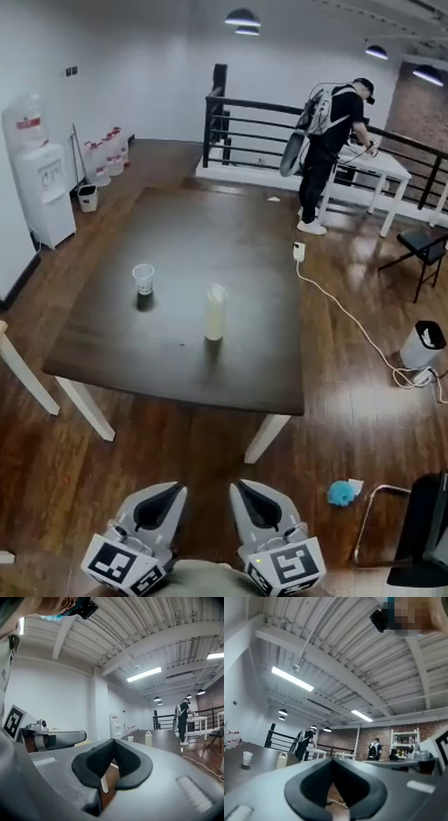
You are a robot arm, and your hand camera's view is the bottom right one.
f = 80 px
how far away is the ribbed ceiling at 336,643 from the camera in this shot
5.0 feet
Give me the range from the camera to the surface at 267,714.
14.6 feet
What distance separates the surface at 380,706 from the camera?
8.8 feet
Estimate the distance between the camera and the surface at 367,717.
10.6 feet
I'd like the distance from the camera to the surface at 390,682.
6.9 feet
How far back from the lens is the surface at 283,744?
14.8 feet
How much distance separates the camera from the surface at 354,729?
16.2 feet
